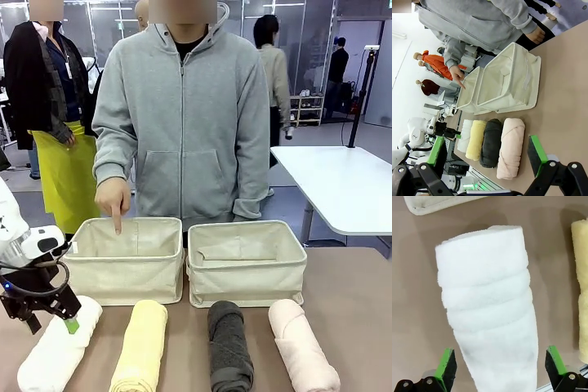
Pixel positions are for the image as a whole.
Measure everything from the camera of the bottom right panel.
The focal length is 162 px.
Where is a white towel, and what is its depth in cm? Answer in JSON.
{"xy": [490, 308], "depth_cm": 13.1}
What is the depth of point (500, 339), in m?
0.141
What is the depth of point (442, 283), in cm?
13.2
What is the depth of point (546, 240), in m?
0.195
